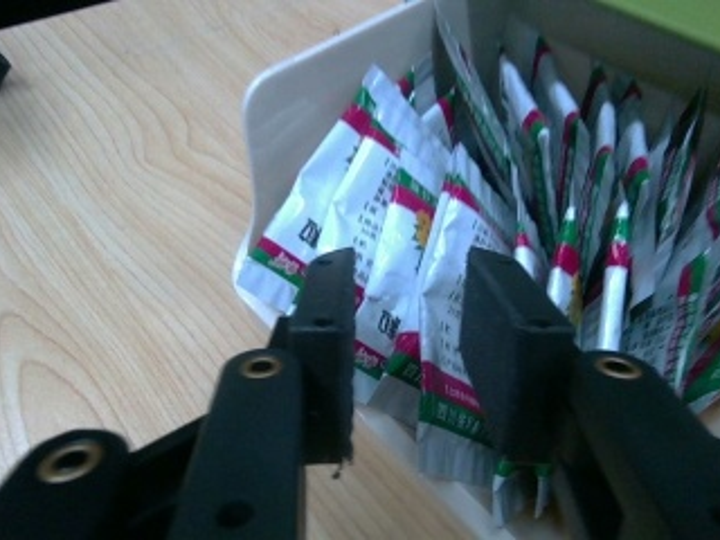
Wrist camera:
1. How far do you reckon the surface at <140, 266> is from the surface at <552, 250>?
0.181 meters
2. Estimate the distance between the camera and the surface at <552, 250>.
0.132 meters
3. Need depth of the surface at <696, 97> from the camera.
0.150 meters
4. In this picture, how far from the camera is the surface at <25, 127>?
0.286 meters
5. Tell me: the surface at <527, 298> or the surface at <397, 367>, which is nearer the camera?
The surface at <527, 298>
